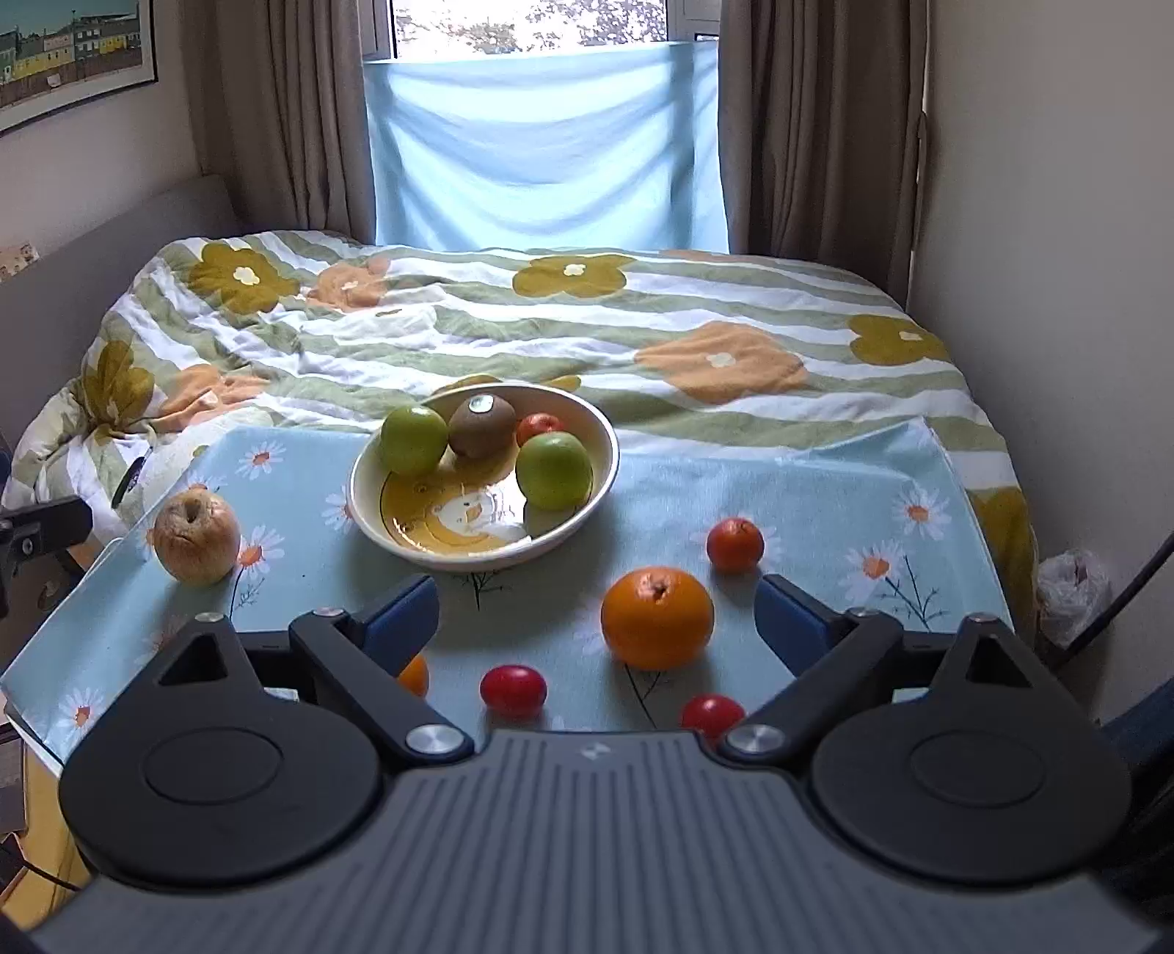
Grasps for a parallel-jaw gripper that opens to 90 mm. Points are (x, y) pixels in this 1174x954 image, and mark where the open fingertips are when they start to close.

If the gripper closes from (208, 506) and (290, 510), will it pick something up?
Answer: No

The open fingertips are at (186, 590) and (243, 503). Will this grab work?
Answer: Yes

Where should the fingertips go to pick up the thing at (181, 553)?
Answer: [[156, 575], [242, 509]]

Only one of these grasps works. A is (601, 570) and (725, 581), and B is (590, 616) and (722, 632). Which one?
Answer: B

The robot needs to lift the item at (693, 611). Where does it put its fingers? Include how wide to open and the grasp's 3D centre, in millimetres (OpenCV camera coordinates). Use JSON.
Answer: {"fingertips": [[585, 658], [717, 595]], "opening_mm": 85, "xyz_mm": [35, 97, 292]}

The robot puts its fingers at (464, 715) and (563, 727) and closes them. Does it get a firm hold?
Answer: No

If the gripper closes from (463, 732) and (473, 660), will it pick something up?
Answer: No

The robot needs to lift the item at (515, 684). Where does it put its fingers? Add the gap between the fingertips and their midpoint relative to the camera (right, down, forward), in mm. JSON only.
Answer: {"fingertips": [[512, 736], [520, 662]], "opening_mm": 47, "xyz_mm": [-41, 133, 272]}

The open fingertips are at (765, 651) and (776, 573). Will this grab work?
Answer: No

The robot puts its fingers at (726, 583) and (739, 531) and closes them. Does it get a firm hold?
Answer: Yes

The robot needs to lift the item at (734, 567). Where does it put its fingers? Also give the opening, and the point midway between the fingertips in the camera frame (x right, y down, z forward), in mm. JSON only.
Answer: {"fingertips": [[697, 542], [769, 569]], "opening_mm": 52, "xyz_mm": [91, 68, 343]}

